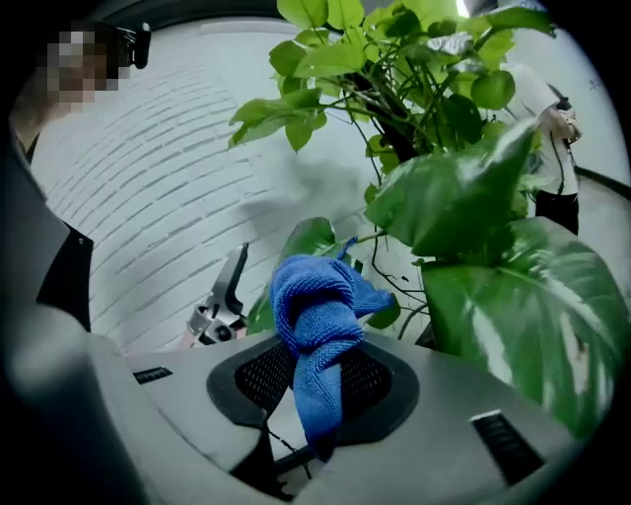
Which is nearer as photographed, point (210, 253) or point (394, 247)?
point (210, 253)

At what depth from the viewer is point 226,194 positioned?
16.27 inches

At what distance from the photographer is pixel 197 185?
1.232 feet

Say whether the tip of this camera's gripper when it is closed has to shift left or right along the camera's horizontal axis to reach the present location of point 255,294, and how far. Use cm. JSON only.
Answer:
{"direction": "left", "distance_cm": 18.5}

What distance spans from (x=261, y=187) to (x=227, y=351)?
1.633 feet

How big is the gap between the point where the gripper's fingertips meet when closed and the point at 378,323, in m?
0.452

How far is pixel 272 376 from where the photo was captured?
0.236ft

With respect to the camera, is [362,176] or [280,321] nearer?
[280,321]

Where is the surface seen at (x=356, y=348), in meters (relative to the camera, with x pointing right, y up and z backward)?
(0.022, -0.052, -0.070)

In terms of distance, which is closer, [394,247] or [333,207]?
[333,207]

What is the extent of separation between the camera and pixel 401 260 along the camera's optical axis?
731mm

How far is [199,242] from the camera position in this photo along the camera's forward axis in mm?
381

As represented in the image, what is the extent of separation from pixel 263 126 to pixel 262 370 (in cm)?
43.6

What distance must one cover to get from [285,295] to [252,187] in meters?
0.477

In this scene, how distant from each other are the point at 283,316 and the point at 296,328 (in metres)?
0.011

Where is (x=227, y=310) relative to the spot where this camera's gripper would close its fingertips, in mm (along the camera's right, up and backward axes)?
(-113, -24, -69)

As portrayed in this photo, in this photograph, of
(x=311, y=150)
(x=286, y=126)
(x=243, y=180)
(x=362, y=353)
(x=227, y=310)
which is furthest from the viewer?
(x=311, y=150)

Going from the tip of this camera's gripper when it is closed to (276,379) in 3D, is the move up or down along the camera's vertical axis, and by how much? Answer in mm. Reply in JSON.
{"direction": "down", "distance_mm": 27}

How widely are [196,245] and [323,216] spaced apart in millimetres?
438

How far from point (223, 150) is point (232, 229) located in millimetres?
287

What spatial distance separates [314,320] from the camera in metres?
0.077

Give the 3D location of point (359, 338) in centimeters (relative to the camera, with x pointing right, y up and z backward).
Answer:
(2.4, -4.8, -7.4)

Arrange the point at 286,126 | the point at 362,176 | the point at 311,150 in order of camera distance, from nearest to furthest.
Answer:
the point at 286,126 < the point at 311,150 < the point at 362,176

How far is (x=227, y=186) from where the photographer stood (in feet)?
1.360

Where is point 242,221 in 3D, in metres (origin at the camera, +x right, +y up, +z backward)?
(-0.233, 0.098, -0.433)

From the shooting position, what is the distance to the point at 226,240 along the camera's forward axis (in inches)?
16.27

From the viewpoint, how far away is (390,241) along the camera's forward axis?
697mm
